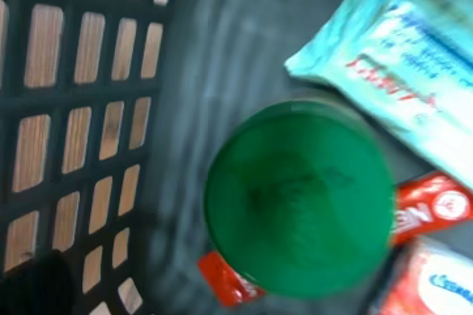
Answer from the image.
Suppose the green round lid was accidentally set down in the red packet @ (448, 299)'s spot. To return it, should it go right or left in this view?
left
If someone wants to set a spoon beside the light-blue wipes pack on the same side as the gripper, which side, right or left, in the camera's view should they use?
left
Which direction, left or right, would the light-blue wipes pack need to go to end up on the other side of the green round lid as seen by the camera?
left
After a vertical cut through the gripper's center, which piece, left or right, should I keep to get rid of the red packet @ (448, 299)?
left
